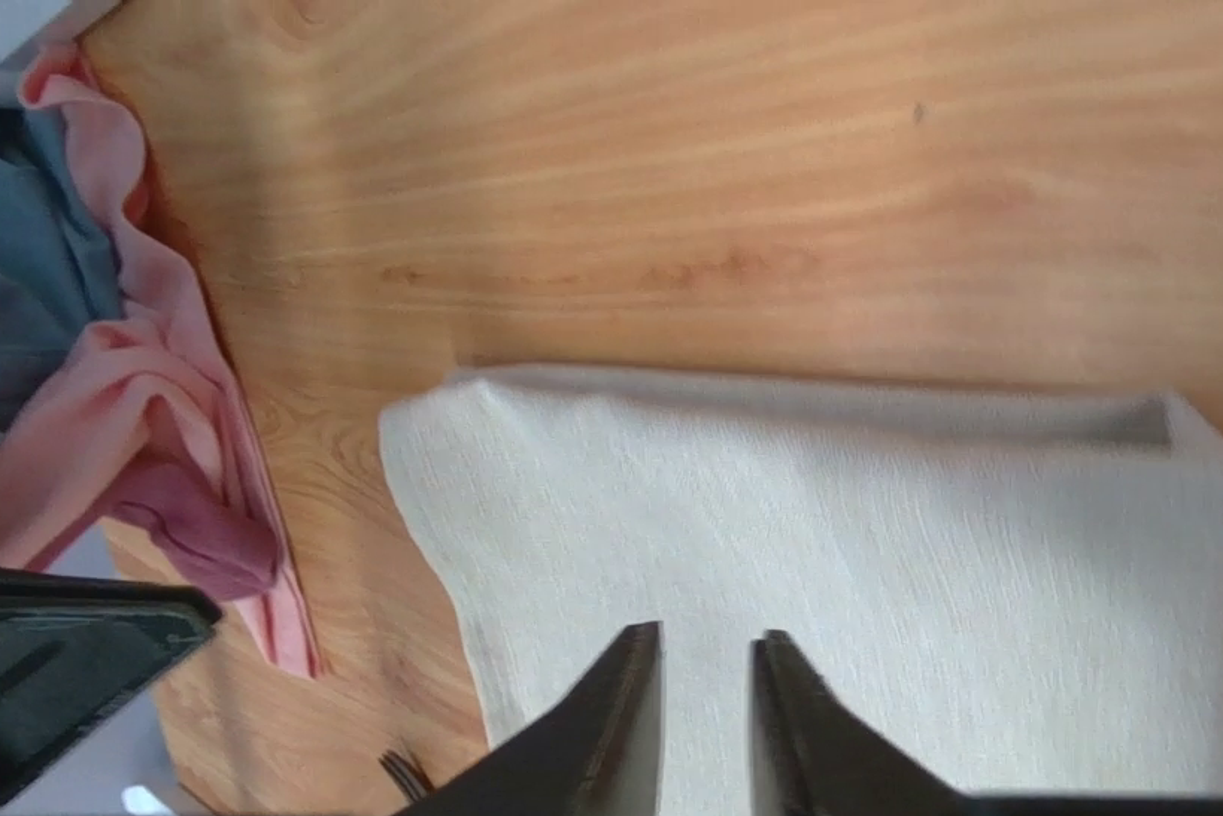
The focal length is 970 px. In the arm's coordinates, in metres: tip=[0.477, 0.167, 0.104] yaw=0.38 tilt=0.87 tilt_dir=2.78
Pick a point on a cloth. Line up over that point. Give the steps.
Cloth: at (992, 546)
Spot straight below the gripper: (939, 526)
Offset right in the image ≈ 0.012 m
Offset up in the image ≈ -0.003 m
Image right, in the arm's axes = (cos(yaw), sin(yaw)) = (cos(0.38), sin(0.38)) = (0.929, 0.371)
Image up, in the arm's axes = (-sin(yaw), cos(yaw)) = (-0.371, 0.929)
Move = offset right × image right + offset up × image up = 0.012 × (0.929, 0.371) + (-0.003) × (-0.371, 0.929) = (0.012, 0.002) m
Goal = tip + move = (0.477, 0.167) + (0.012, 0.002) = (0.489, 0.169) m
Distance to move = √(0.012² + 0.002²) = 0.012 m
Already lined up (within 0.02 m)? 0.012 < 0.02, so yes
